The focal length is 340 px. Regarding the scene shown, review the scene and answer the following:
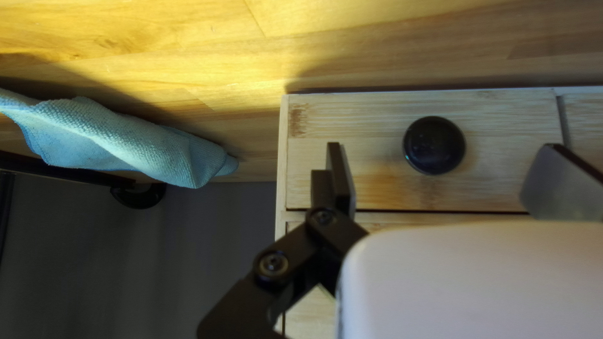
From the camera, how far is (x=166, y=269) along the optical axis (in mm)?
681

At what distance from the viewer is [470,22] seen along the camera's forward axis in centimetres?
14.7

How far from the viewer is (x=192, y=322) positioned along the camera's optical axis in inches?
25.61

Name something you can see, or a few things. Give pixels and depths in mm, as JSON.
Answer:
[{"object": "round black knob", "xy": [434, 144], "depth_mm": 179}, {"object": "drawer", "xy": [367, 122], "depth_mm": 201}]

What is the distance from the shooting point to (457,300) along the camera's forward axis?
0.200 feet

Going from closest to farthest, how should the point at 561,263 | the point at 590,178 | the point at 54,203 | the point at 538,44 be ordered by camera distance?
the point at 561,263 < the point at 590,178 < the point at 538,44 < the point at 54,203

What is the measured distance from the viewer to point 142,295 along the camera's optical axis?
67.9cm

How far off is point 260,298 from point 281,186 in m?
0.11

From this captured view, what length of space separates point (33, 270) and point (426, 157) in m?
0.89

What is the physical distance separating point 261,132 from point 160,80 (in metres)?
0.12

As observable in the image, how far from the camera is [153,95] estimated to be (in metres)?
0.24

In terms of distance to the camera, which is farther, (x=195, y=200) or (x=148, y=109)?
(x=195, y=200)

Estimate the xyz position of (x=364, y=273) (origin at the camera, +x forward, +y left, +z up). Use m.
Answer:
(0.068, -0.014, -0.023)

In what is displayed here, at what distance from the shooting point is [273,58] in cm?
18.2

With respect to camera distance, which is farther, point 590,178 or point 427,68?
point 427,68

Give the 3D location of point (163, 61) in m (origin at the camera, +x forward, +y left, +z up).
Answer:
(0.188, 0.076, 0.057)

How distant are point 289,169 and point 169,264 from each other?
58.9cm

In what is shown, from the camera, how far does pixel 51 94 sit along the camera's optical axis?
240 millimetres
